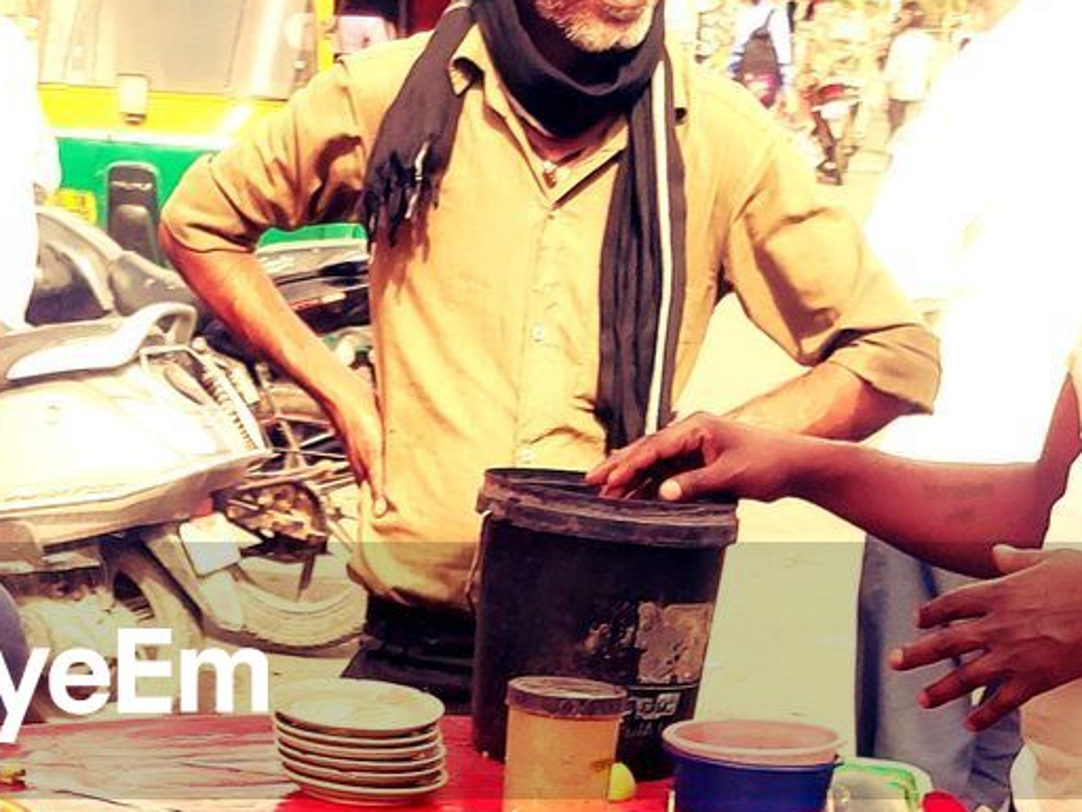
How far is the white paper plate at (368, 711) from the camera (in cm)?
268.0
